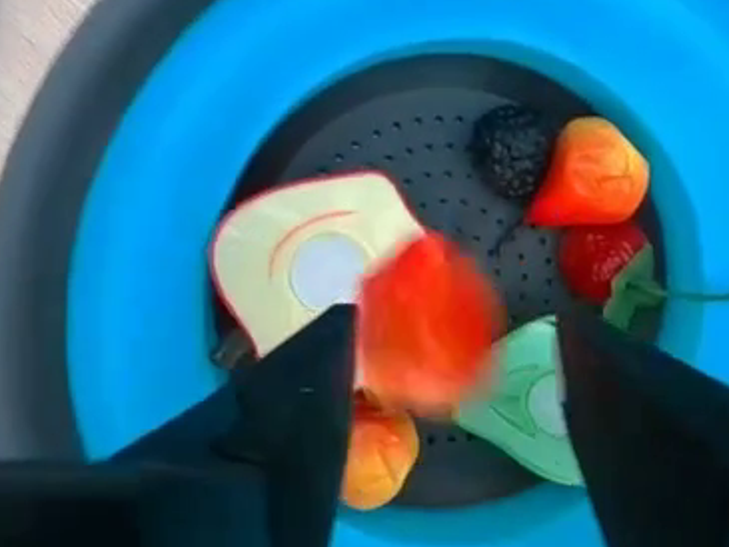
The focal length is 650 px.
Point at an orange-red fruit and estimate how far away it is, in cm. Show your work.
Pixel: (592, 188)
Edges: (578, 225), (616, 130)
Size in the image = sqrt((616 - 578)**2 + (225 - 130)**2) = 102 px
Real size ~ 2.9 cm
Distance = focal length * real size / size in the image = 650 * 2.9 / 102 = 18.5 cm
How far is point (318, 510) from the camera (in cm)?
7.9
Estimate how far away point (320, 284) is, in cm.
16.8
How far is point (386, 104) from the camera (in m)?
0.195
